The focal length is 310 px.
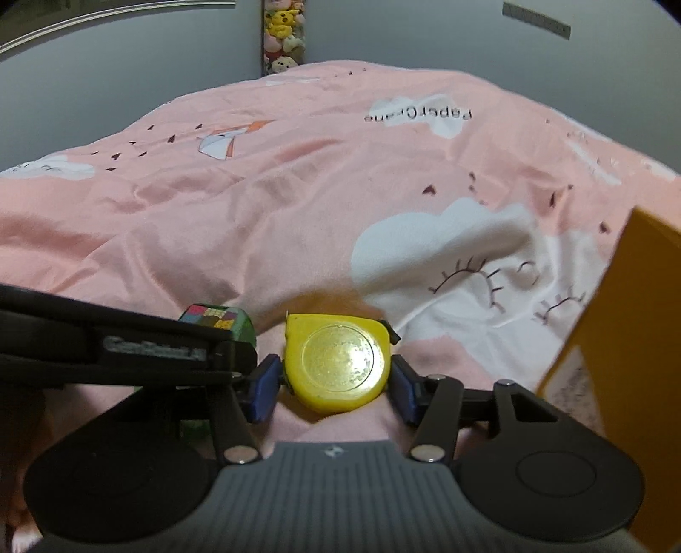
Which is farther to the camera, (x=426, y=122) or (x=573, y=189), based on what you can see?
(x=426, y=122)

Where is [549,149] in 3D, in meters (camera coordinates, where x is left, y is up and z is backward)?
(-0.322, 0.206, -0.367)

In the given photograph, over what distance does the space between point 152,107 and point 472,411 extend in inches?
63.76

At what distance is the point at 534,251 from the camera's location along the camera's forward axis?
0.201 metres

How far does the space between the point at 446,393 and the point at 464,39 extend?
2061 mm

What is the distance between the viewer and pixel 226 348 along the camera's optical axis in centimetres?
9.2

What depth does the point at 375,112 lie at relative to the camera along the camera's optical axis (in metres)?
0.457

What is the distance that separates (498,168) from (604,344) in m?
0.318

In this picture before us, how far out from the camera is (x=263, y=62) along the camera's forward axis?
5.548 ft

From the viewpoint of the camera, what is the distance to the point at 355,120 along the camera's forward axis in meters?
0.444

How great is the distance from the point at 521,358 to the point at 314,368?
11.8 centimetres

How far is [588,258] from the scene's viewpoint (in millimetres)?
186

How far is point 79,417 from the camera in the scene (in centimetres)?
10.7

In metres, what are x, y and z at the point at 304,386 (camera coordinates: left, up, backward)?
(0.012, -0.038, -0.120)

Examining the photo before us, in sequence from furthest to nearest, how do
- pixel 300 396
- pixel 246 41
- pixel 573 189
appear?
1. pixel 246 41
2. pixel 573 189
3. pixel 300 396

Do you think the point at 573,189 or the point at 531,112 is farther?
the point at 531,112

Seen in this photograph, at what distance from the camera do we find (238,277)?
19.5 cm

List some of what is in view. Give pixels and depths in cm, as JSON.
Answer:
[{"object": "yellow tape measure", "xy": [338, 362], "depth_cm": 12.6}]
